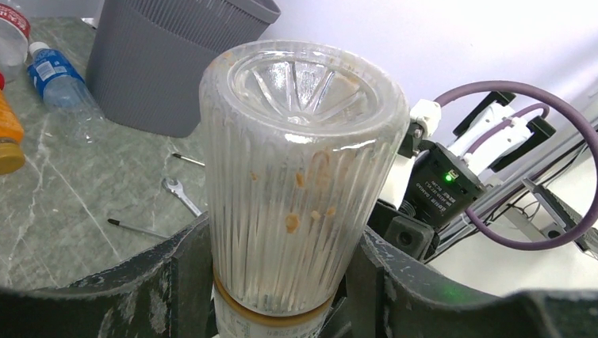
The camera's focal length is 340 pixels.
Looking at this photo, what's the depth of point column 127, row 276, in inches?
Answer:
3.0 in
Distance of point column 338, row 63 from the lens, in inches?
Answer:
3.6 in
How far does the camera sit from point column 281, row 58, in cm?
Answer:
9.0 cm
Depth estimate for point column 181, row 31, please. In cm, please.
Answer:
51.1 cm
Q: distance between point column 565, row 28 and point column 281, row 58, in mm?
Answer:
799 mm
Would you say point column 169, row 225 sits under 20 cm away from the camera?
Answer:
no
